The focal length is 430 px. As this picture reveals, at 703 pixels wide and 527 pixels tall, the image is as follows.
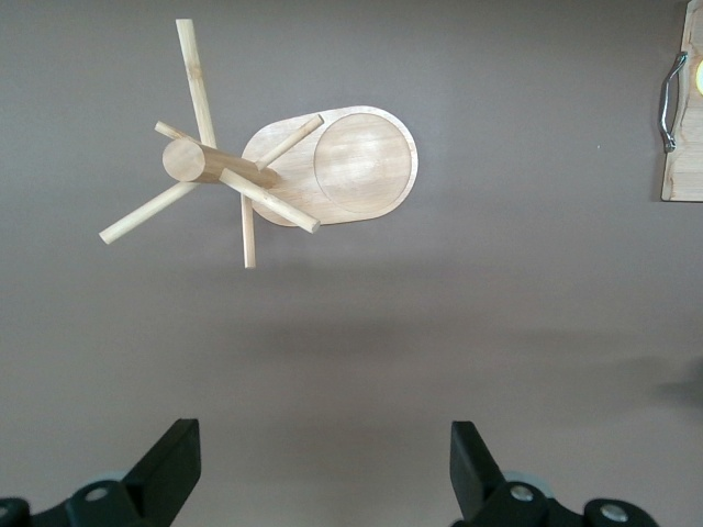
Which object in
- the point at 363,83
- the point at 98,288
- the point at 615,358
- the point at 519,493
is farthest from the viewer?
the point at 615,358

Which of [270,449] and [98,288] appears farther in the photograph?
[270,449]

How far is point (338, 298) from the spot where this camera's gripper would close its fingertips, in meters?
0.388

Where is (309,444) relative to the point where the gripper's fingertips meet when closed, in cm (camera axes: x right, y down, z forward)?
(-5.3, 18.2, 42.4)

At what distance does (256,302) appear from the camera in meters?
0.549

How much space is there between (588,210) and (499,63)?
0.215 meters

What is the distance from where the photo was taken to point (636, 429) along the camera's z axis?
0.602 m

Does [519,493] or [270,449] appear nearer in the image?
[519,493]

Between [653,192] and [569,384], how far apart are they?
0.275 m

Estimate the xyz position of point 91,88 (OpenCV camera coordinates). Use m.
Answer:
(-0.309, -0.211, 0.495)

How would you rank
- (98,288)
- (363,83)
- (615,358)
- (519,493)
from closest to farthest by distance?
1. (519,493)
2. (363,83)
3. (98,288)
4. (615,358)

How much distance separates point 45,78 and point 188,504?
1.906ft

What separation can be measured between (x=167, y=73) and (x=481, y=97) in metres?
0.374

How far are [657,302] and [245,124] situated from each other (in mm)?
583

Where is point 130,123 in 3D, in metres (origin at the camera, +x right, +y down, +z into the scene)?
(-0.268, -0.173, 0.504)

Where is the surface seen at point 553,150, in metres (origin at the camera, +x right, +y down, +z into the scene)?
(0.246, -0.146, 0.526)

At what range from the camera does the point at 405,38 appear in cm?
49.7

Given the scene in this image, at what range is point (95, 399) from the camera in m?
0.566

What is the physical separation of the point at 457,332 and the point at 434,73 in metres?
0.326

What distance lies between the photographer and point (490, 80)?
508mm

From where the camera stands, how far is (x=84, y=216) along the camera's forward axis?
0.522m

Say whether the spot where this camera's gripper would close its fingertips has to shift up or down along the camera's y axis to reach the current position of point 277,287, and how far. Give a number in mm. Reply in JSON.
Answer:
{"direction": "up", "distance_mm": 38}

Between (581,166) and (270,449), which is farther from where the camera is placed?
(270,449)

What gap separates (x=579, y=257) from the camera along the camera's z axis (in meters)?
0.552

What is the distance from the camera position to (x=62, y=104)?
0.498 metres

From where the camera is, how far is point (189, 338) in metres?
0.555

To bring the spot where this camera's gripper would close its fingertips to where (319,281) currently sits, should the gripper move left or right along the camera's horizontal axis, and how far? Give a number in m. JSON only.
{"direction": "left", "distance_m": 0.036}
